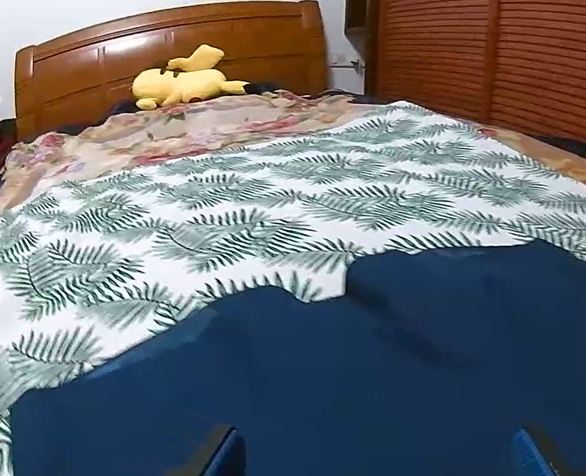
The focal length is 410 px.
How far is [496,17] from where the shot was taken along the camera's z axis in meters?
0.963

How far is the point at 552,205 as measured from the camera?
0.505 m

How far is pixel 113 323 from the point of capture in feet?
1.098

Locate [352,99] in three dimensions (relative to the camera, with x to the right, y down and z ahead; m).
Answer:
(0.202, -0.534, 1.506)

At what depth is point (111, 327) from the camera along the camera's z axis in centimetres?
32.9

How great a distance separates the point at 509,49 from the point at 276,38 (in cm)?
108.6

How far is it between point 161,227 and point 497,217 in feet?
1.405

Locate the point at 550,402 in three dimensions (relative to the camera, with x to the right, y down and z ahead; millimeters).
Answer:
(144, 89, 186)

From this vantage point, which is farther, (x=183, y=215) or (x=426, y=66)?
(x=426, y=66)

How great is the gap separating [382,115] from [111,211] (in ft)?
2.149

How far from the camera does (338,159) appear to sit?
29.15 inches

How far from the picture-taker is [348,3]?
178.4cm

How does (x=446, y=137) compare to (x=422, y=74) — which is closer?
(x=446, y=137)

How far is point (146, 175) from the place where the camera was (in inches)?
30.47

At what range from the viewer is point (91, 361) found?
0.286 metres

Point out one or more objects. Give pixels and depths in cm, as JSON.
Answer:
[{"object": "large dark blue garment", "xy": [388, 387], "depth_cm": 22.4}, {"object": "yellow plush toy", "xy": [181, 83], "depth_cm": 148.6}, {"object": "wooden headboard", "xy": [168, 45], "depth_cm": 158.1}, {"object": "fern-print bedspread", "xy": [173, 226], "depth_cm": 52.4}]

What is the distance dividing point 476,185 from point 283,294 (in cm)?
40.1

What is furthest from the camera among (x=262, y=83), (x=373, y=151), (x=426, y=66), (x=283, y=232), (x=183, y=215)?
(x=262, y=83)
